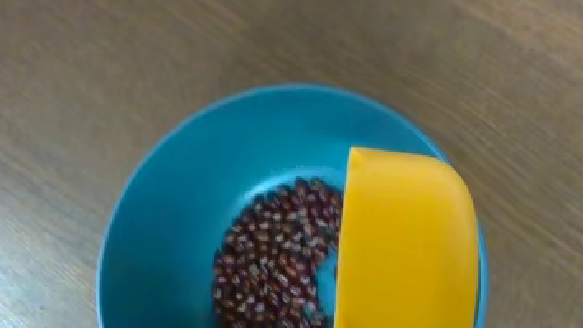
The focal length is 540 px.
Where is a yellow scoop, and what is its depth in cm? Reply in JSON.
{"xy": [399, 276], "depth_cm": 9.4}
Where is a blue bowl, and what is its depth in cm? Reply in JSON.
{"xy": [153, 224], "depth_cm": 25.9}
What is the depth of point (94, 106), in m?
0.365
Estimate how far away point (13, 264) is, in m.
0.356
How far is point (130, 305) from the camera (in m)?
0.248
